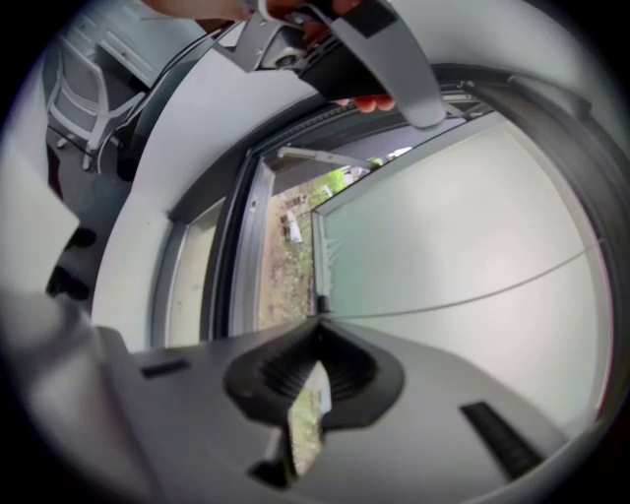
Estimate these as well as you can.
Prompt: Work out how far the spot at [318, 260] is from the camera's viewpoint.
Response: Maybe 51.0 centimeters.

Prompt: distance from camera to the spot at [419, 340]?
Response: Roughly 25.7 centimeters.

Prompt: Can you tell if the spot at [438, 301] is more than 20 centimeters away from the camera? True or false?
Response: True

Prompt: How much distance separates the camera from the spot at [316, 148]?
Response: 37.2 centimeters, roughly.

